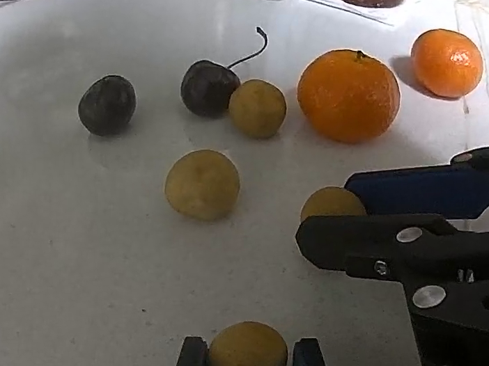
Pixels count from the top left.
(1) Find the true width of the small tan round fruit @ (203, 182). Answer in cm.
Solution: 2.7 cm.
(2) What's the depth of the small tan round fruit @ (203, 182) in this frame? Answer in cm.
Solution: 15.2 cm.
